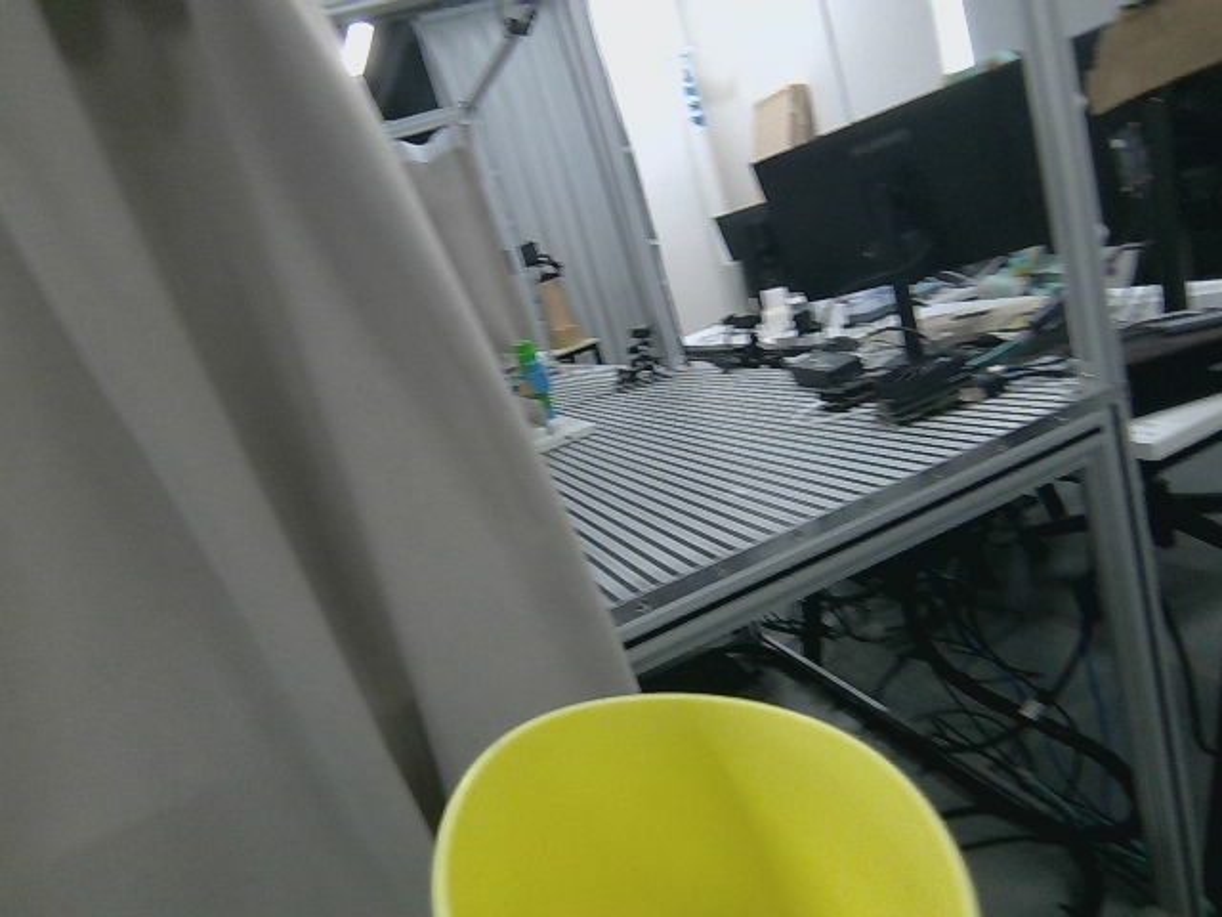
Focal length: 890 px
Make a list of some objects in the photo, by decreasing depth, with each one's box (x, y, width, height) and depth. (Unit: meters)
black computer monitor: [1073, 29, 149, 279], 1.129 m
cardboard box: [1086, 0, 136, 115], 1.125 m
black keyboard: [1157, 309, 65, 25], 1.031 m
gray curtain: [0, 0, 634, 917], 0.619 m

